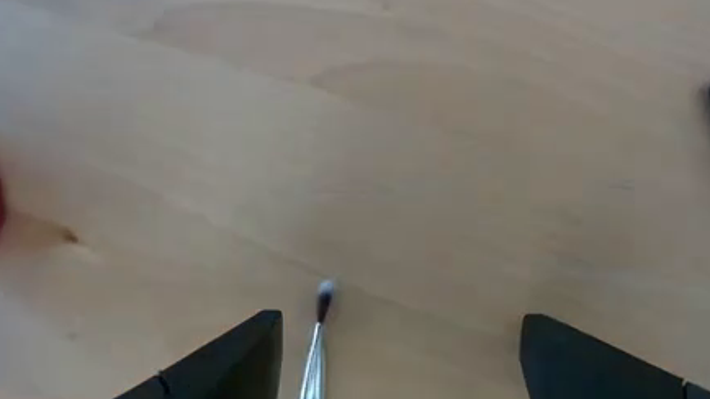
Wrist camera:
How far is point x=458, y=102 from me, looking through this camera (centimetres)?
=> 10.6 centimeters.
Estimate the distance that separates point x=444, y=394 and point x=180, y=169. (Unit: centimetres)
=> 7.6 centimeters.
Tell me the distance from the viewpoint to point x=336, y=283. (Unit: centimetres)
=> 11.4 centimeters.
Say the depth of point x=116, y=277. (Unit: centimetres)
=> 12.4 centimeters.
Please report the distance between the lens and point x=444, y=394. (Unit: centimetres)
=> 11.2 centimeters.
